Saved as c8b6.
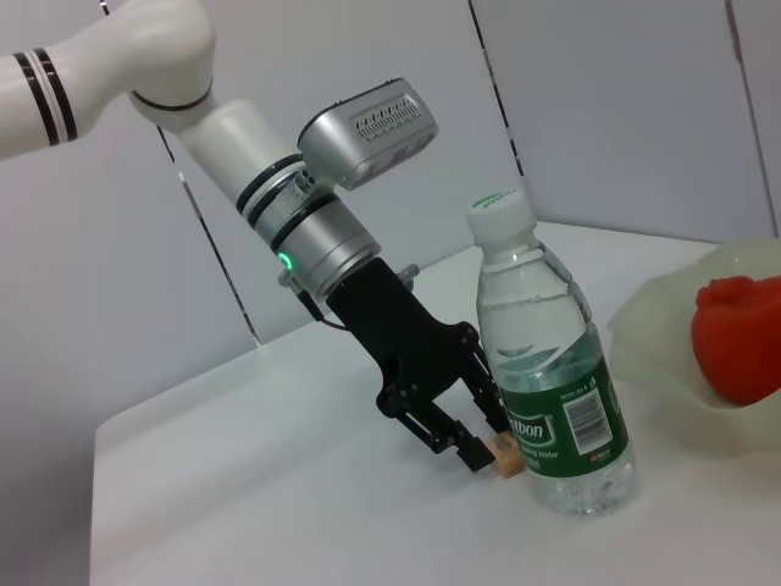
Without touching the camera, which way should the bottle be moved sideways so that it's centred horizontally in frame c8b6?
left
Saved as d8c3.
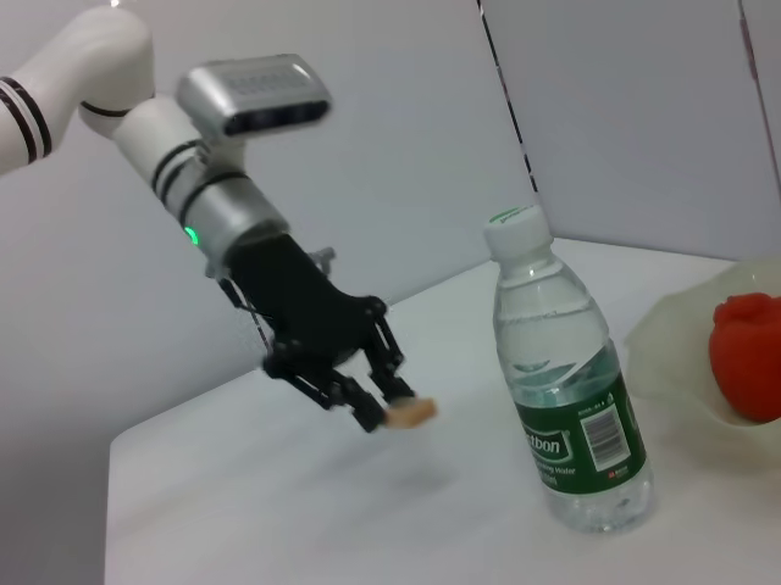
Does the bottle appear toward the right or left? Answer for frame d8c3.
right
